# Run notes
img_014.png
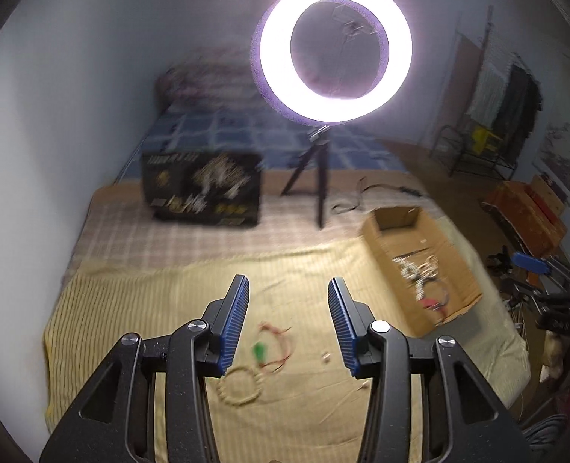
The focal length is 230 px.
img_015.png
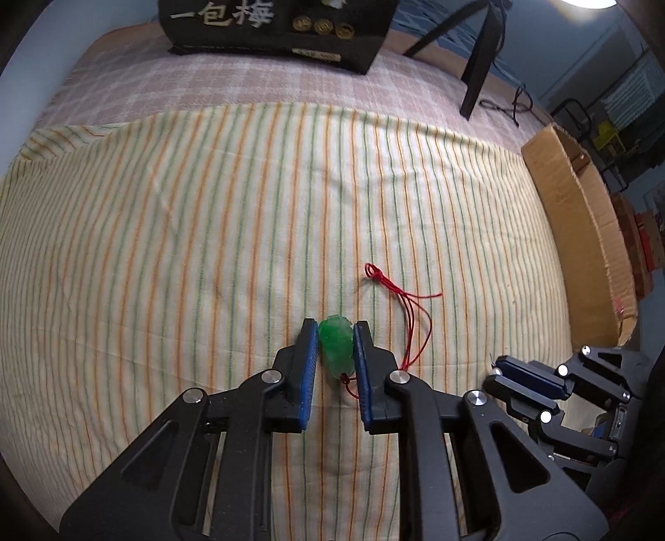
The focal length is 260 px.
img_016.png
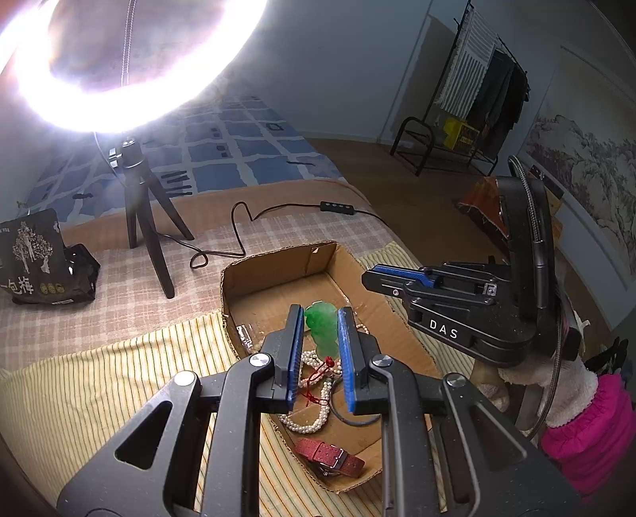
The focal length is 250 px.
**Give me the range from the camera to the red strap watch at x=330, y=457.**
Approximately 14.6 cm

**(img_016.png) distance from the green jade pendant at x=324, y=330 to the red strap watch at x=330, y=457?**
Approximately 13.1 cm

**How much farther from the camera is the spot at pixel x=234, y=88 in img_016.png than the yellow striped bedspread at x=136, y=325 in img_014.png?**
87.4 cm

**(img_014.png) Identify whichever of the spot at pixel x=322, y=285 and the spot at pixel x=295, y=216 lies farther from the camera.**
The spot at pixel x=295, y=216

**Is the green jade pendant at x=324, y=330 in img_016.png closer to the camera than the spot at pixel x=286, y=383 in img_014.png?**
Yes

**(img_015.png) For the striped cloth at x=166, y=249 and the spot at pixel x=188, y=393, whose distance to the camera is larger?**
The striped cloth at x=166, y=249

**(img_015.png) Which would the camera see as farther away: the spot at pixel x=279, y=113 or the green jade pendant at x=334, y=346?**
The spot at pixel x=279, y=113

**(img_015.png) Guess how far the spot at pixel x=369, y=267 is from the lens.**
Approximately 14.1 cm

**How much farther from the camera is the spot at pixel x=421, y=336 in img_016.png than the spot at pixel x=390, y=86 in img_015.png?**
11.5 cm

